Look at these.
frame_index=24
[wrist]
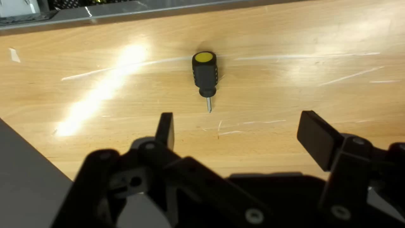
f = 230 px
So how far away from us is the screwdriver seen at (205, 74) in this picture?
Approximately 277 millimetres.

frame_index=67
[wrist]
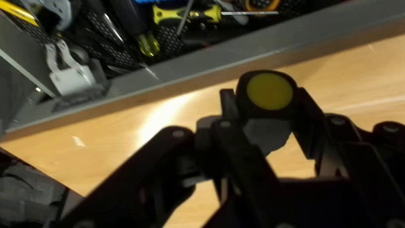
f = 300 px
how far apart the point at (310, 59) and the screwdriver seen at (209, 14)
Approximately 187 millimetres.

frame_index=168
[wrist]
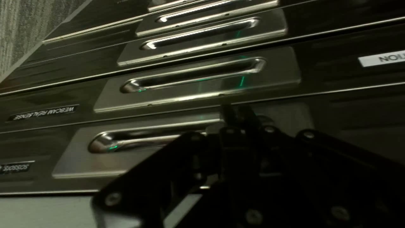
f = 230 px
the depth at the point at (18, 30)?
Approximately 1005 millimetres.

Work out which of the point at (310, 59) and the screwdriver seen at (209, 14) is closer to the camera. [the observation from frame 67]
The point at (310, 59).

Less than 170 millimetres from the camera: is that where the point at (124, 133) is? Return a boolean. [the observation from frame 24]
False

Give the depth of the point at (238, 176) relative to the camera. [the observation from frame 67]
Approximately 89 millimetres.

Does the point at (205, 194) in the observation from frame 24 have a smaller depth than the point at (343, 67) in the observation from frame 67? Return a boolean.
True

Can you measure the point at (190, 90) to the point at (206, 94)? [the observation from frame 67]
Approximately 16 millimetres.

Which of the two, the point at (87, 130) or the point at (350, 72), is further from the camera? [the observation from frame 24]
The point at (87, 130).

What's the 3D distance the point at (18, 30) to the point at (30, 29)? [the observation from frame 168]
Approximately 62 millimetres.

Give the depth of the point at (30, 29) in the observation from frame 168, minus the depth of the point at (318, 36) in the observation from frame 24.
733 millimetres.

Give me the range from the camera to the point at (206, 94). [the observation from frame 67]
Approximately 269 millimetres.

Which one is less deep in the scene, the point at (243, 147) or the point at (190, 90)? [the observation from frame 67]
The point at (243, 147).

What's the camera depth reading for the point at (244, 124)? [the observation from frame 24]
Approximately 365 millimetres.

